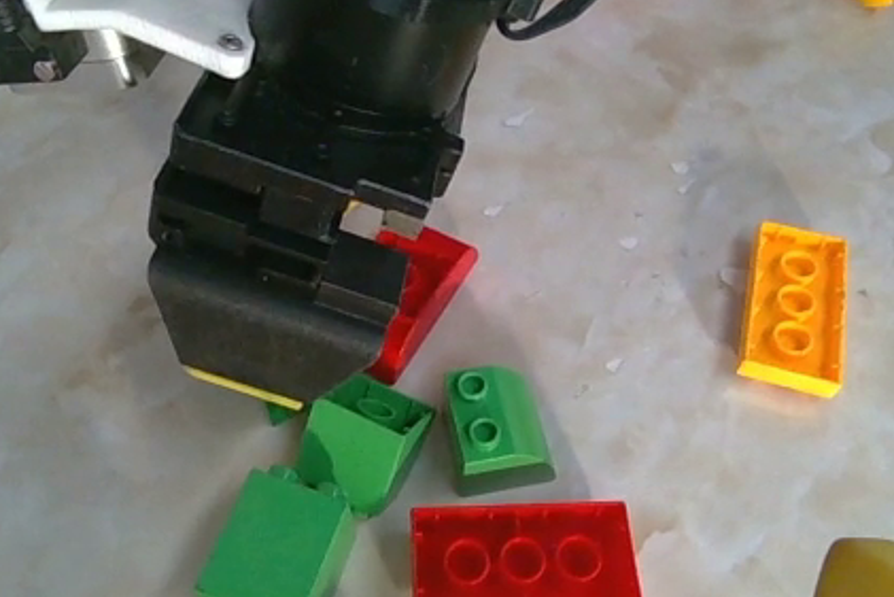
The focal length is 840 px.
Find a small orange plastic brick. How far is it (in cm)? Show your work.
Location: (795, 306)
Endpoints: (747, 303), (844, 314)
Size in pixels = sqrt((844 - 747)^2 + (314 - 303)^2) = 98 px
Real size: about 3.4 cm
Depth = focal length * real size / size in pixels = 840 * 3.4 / 98 = 29.1 cm
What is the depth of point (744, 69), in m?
0.381
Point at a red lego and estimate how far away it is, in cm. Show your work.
Location: (544, 564)
Endpoints: (412, 570), (635, 563)
Size in pixels = sqrt((635 - 412)^2 + (570 - 563)^2) = 223 px
Real size: about 6.4 cm
Depth = focal length * real size / size in pixels = 840 * 6.4 / 223 = 24.1 cm
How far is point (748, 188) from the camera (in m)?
0.341
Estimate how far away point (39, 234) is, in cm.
34.3
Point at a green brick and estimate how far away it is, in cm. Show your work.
Location: (281, 553)
Endpoints: (223, 530), (339, 579)
Size in pixels = sqrt((339 - 223)^2 + (579 - 530)^2) = 126 px
Real size: about 3.7 cm
Depth = focal length * real size / size in pixels = 840 * 3.7 / 126 = 24.7 cm
